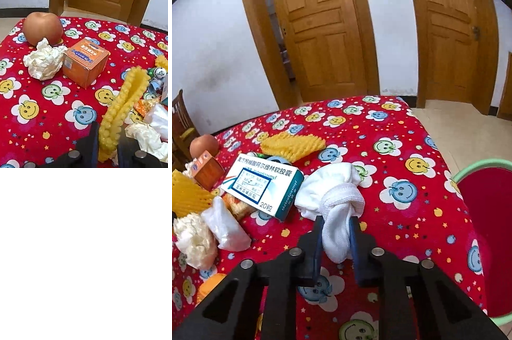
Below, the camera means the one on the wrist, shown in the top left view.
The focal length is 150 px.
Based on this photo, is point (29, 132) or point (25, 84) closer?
point (29, 132)

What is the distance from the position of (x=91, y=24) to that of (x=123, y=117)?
28.1 centimetres

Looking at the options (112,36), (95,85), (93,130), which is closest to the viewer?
(93,130)

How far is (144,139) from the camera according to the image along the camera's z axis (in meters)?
0.12

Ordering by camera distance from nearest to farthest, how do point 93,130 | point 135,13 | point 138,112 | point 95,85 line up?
point 93,130, point 138,112, point 95,85, point 135,13

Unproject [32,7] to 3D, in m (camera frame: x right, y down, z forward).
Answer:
(-0.586, -0.825, 1.370)

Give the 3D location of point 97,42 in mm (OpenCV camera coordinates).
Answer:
(26, -84, 284)

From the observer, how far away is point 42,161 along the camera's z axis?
0.453 feet

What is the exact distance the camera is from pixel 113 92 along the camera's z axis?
0.20 metres

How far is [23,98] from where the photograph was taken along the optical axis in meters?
0.19

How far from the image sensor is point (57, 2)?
1341 millimetres

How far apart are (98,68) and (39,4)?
1504mm

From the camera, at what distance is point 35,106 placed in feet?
0.59

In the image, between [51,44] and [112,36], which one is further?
[112,36]

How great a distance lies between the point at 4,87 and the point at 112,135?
169 millimetres

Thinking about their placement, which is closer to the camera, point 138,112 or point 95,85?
point 138,112

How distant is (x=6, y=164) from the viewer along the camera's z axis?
12.9 centimetres

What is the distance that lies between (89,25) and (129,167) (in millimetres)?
316

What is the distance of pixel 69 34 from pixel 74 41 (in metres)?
0.03

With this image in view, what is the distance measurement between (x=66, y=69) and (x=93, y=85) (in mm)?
45

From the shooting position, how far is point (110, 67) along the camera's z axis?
24.0 cm

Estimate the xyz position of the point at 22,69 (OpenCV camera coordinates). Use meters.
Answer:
(-0.099, -0.023, 0.219)

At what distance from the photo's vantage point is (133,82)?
0.12 metres
